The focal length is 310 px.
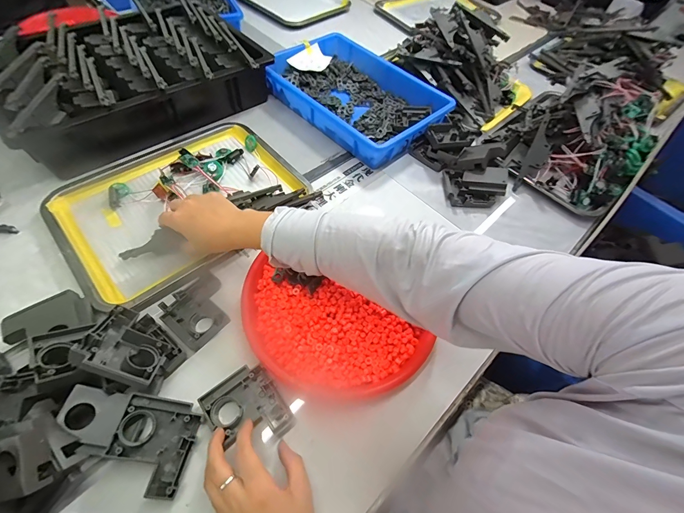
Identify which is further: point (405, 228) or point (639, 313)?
point (405, 228)

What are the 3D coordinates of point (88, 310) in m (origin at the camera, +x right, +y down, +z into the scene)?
(-0.310, 0.066, 0.380)

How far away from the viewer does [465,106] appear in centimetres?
67.5

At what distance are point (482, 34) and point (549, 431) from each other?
76.8 centimetres

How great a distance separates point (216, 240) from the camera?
378mm

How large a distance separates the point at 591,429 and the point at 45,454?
1.398 feet

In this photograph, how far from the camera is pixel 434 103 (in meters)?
0.67

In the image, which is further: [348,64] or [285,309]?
[348,64]

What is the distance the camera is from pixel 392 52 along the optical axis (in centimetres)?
79.8

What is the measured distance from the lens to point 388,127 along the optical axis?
0.64 m

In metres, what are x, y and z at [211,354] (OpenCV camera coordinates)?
(-0.165, 0.124, 0.392)

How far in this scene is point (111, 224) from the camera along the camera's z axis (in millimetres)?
476

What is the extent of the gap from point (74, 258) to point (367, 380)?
17.04 inches

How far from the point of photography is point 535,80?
2.810 feet

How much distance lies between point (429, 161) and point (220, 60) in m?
0.45

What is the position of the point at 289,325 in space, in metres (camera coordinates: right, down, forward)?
(-0.065, 0.087, 0.390)

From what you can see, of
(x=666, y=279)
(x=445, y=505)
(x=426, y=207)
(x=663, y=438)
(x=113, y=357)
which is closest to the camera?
(x=663, y=438)

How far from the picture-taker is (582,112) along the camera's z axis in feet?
1.84

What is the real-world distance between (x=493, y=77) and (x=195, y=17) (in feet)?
2.19

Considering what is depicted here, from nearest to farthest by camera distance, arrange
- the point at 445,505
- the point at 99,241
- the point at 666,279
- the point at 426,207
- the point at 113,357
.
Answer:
1. the point at 666,279
2. the point at 445,505
3. the point at 113,357
4. the point at 99,241
5. the point at 426,207

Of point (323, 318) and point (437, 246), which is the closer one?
point (437, 246)

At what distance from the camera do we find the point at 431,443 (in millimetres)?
334

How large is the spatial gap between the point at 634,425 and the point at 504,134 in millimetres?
586
